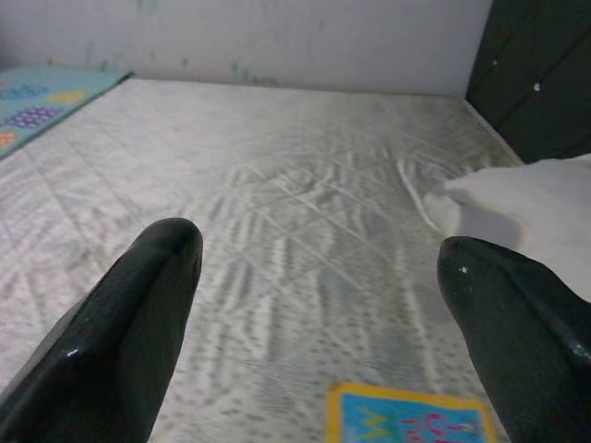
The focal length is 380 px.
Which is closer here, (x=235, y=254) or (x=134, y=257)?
(x=134, y=257)

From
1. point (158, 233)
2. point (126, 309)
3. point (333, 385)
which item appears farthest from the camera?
point (333, 385)

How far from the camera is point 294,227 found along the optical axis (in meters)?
0.675

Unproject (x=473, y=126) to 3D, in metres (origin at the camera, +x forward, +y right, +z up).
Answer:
(1.071, 0.496, 0.268)

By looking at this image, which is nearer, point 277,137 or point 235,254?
point 235,254

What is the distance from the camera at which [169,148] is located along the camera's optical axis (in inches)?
35.75

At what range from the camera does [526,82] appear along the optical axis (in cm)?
91.7

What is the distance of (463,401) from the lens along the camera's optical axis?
42.8 centimetres

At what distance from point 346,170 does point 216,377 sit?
21.78 inches

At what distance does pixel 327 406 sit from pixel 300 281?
195 millimetres

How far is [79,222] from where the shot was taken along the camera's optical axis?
66.4 centimetres

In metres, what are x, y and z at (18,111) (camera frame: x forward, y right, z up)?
(1.056, -0.802, 0.309)

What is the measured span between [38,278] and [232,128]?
0.605 meters

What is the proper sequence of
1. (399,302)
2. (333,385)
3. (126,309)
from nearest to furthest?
(126,309) < (333,385) < (399,302)

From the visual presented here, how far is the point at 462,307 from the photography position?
90mm

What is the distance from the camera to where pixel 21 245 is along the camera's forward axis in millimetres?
611

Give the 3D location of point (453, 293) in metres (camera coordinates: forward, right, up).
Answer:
(0.094, 0.039, -0.019)

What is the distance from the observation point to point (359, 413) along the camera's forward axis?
0.404m

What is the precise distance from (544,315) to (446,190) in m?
0.628

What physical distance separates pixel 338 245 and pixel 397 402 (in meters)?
0.279

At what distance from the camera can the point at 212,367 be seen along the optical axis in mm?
444

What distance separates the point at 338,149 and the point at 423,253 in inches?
15.70

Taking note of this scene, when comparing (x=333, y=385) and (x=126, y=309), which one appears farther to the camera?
(x=333, y=385)
